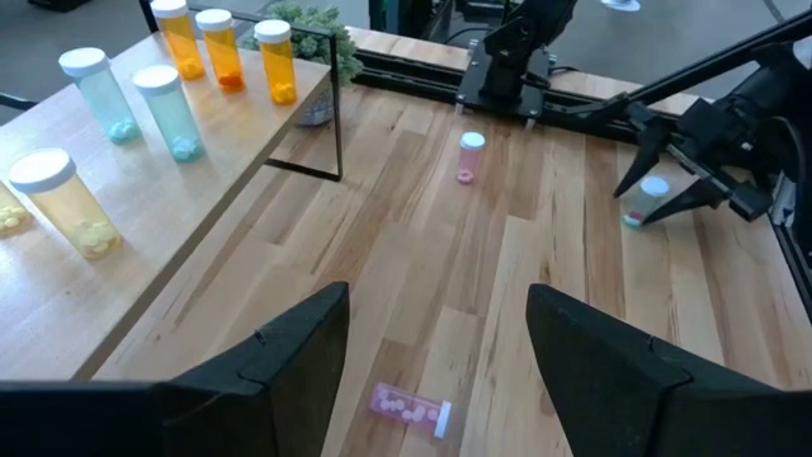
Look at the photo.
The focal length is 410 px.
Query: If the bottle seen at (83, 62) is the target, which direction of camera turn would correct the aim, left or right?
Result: Left
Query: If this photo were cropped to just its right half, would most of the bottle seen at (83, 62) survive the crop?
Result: No
